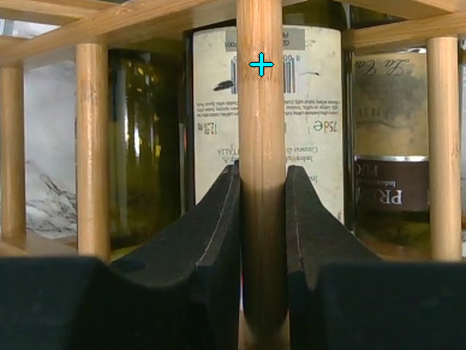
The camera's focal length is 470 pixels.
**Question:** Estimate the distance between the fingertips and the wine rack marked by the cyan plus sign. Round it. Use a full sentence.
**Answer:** The distance separating the wine rack marked by the cyan plus sign from the fingertips is 4 cm.

